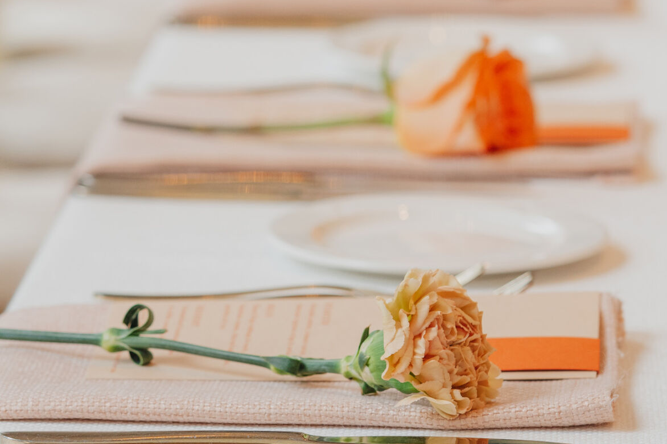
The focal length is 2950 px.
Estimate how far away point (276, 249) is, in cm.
129.3
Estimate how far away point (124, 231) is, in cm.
131.4
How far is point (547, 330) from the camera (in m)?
1.171
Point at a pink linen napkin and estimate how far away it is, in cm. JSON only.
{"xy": [330, 144], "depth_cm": 140.8}
